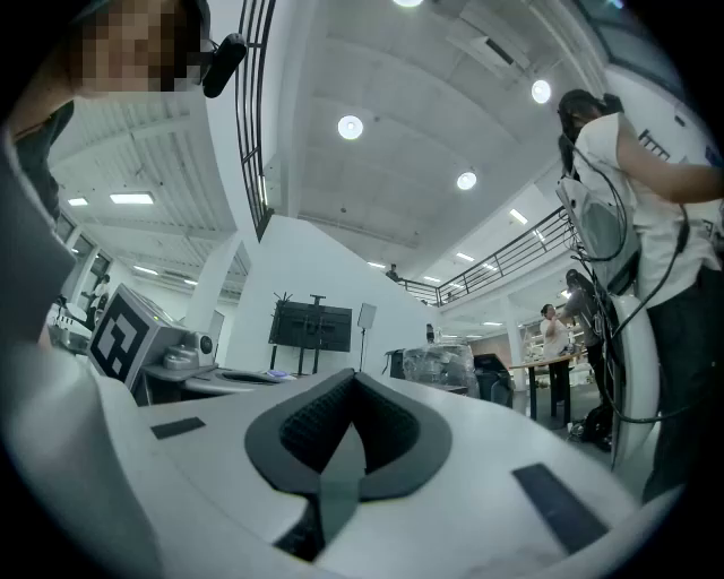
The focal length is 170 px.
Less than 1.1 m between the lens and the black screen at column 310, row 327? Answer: No
